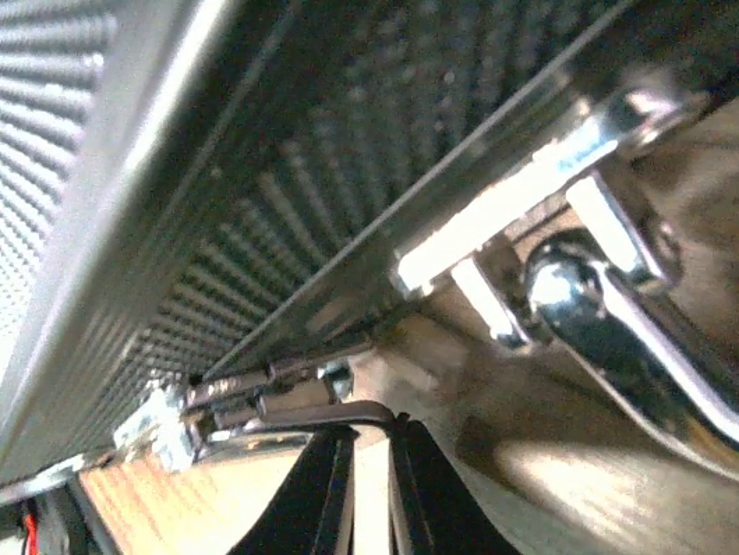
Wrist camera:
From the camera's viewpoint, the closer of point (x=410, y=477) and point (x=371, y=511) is point (x=410, y=477).
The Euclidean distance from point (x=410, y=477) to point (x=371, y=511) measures 5.2 centimeters.
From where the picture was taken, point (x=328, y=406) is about 9.1 centimeters away.
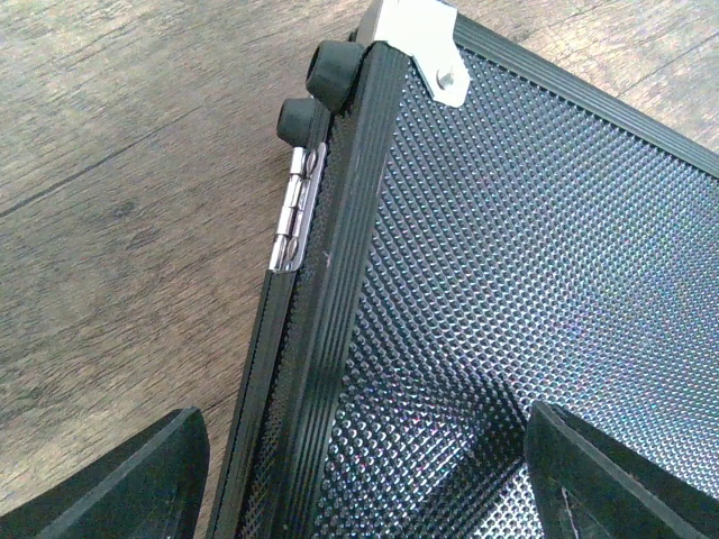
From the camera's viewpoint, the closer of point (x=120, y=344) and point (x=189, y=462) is point (x=189, y=462).
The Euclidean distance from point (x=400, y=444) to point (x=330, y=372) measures 1.7 centimeters.
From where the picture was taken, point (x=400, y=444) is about 7.3 centimeters away.
